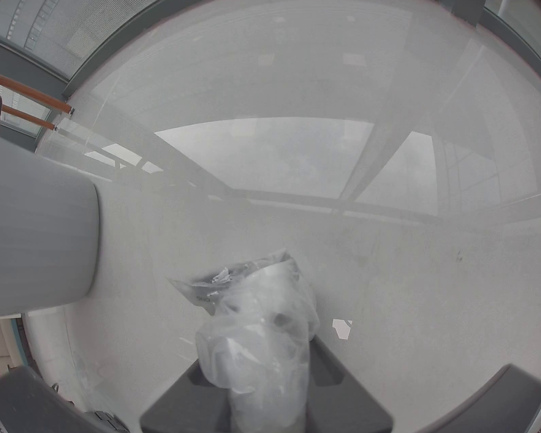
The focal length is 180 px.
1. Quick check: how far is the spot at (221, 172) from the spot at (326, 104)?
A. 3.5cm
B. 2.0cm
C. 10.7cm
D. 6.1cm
C.
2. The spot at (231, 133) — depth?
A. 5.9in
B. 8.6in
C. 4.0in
A.
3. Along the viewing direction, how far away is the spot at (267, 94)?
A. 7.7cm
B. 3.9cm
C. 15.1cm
C.
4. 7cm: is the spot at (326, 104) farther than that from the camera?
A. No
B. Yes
B.
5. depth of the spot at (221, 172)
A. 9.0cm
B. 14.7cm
B.
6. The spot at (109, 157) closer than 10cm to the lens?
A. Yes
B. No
B.
